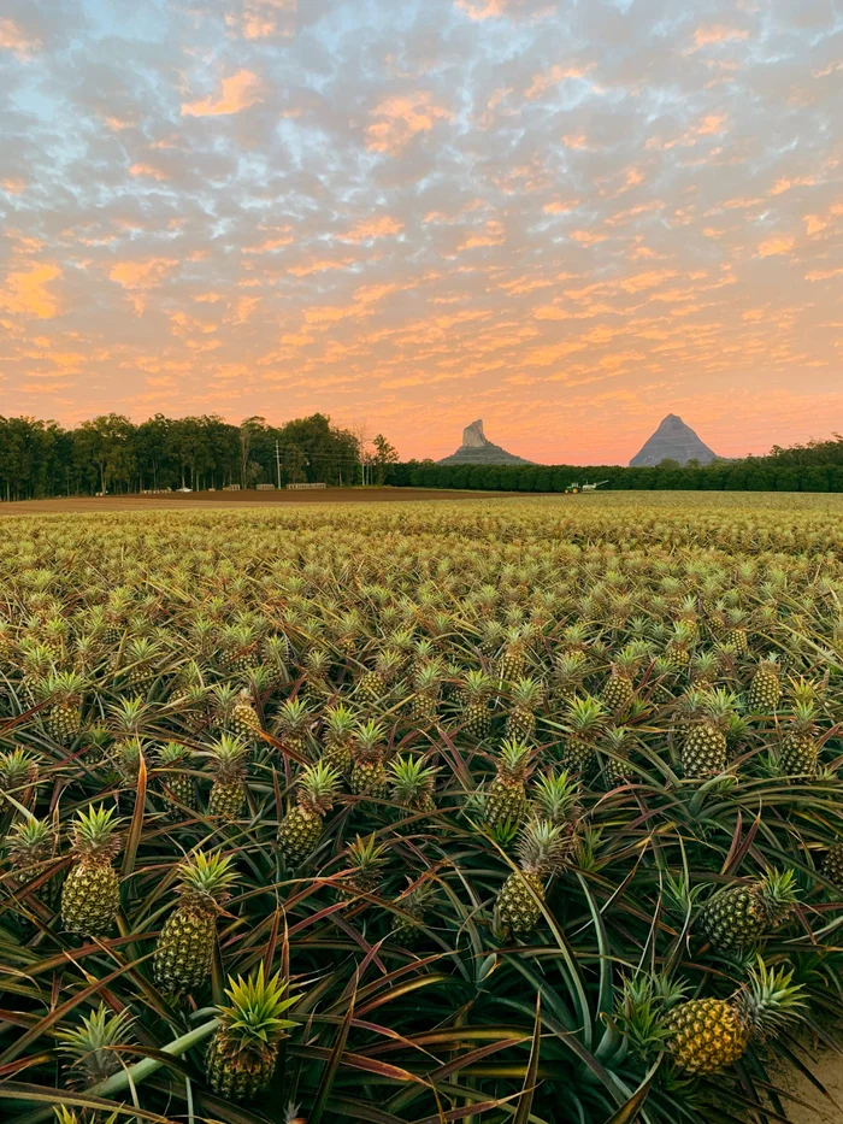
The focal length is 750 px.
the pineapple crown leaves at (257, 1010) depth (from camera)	1.19 metres
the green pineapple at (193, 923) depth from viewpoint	1.40 metres
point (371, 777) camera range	2.09 metres
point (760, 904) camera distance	1.64 metres
